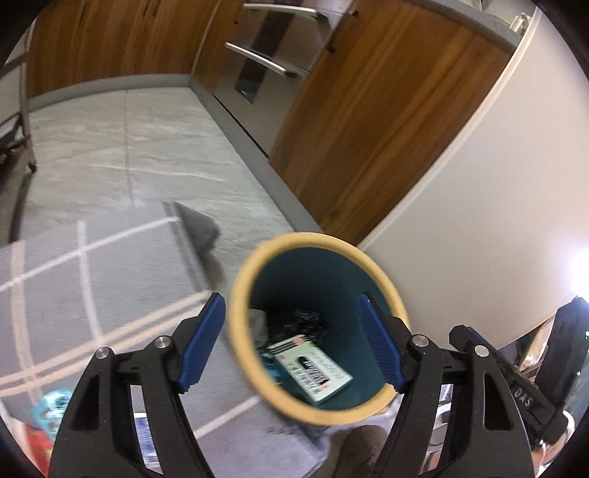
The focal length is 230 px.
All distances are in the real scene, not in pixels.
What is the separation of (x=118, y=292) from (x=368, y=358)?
367 millimetres

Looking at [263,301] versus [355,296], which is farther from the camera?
[263,301]

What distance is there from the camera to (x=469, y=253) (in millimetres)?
250

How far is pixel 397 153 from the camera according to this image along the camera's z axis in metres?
0.400

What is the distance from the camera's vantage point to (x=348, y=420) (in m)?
0.175

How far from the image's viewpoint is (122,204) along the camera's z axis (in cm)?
49.8

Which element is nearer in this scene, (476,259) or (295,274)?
(476,259)

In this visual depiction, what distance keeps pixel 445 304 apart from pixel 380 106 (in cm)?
40.3

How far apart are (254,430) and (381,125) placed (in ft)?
1.780

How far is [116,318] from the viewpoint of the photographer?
0.175m

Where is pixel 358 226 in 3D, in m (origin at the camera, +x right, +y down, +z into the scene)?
(0.157, -0.035, 0.520)

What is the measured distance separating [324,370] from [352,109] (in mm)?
526

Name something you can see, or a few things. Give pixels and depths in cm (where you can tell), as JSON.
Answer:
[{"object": "grey rug", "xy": [92, 294]}, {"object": "crumpled black wrapper", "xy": [302, 320], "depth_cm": 39.5}]

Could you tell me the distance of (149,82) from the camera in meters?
0.943

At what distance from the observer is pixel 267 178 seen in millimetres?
747

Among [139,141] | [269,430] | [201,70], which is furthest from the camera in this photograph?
[201,70]

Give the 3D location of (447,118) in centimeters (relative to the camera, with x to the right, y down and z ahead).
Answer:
(28.6, -22.7, 29.8)

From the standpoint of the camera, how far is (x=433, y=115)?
31.5 cm
